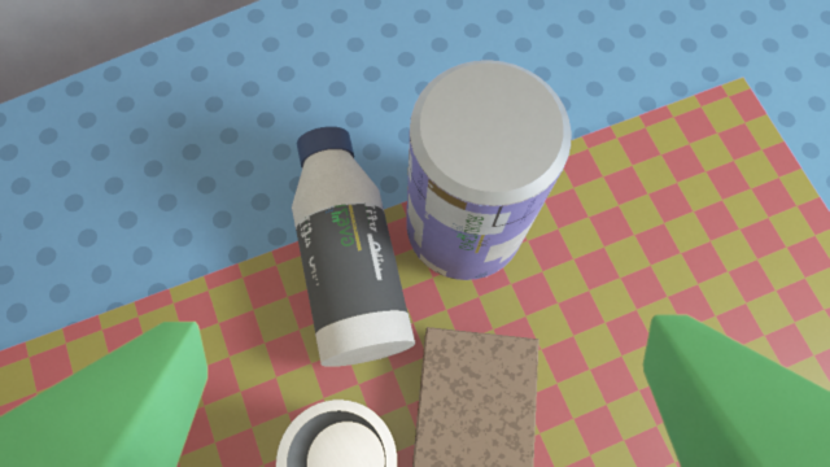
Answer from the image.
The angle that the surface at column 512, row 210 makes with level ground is 90°.
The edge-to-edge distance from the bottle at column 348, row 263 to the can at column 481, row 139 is 0.4 in.
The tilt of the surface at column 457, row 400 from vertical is 90°.
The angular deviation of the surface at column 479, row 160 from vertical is 90°.
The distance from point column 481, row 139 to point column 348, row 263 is 3.9 in.
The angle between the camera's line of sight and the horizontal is 71°.
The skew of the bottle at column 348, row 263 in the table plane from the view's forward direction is 17°.
